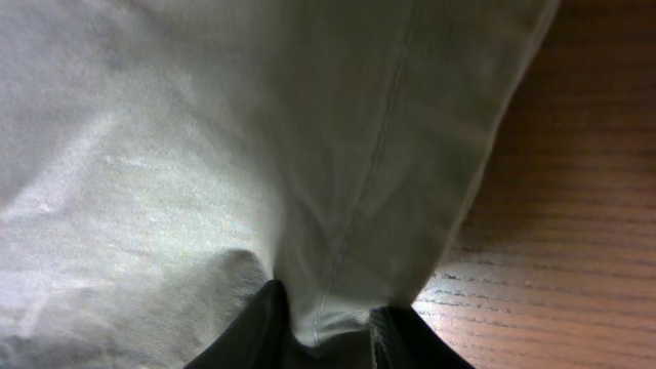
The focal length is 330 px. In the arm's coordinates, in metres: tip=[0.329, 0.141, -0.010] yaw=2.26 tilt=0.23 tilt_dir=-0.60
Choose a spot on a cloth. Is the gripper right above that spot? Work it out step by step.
Cloth: pixel (247, 138)
Where the gripper would land: (327, 293)
Error right in the image ≈ -0.023 m
Error up in the image ≈ 0.044 m
Image right, in the arm's axes = (cos(yaw), sin(yaw)) = (cos(2.26), sin(2.26)) = (-0.636, 0.772)
Image up, in the arm's axes = (-sin(yaw), cos(yaw)) = (-0.772, -0.636)
Move = error right × image right + error up × image up = -0.023 × (-0.636, 0.772) + 0.044 × (-0.772, -0.636) = (-0.019, -0.046) m
Target = tip + move = (0.329, 0.141) + (-0.019, -0.046) = (0.310, 0.095) m
Distance to move = √((-0.019)² + (-0.046)²) = 0.050 m
Lined up (within 0.02 m)? 0.050 ≥ 0.02, so no
